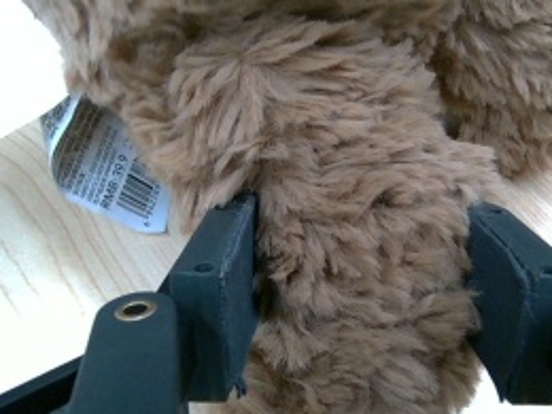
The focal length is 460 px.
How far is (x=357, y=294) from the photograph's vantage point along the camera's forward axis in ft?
0.281

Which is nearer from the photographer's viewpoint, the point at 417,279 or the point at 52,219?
the point at 417,279

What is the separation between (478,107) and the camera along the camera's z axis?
0.439ft

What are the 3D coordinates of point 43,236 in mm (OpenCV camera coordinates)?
(-73, 10, 152)

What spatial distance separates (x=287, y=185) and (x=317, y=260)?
0.016 metres

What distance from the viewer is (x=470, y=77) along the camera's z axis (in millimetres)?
128

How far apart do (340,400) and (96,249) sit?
0.097 m

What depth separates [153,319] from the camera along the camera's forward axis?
6.7 centimetres

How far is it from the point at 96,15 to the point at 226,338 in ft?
0.232

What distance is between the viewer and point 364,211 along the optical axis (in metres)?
0.088

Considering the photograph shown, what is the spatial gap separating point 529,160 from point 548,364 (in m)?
0.094

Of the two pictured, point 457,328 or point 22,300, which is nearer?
point 457,328

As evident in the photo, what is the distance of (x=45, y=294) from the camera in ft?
0.466

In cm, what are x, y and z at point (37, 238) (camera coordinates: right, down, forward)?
(-7.5, 1.0, 15.2)

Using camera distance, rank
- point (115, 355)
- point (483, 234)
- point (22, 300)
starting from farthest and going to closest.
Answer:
1. point (22, 300)
2. point (483, 234)
3. point (115, 355)

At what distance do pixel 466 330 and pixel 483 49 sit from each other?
7.9cm

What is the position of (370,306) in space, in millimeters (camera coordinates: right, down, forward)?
(18, 19, 85)

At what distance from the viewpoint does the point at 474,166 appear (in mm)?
93

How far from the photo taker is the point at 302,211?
90 millimetres

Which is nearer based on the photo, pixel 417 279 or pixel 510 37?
pixel 417 279

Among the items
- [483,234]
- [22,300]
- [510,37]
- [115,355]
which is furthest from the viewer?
[22,300]

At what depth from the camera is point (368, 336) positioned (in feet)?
0.279
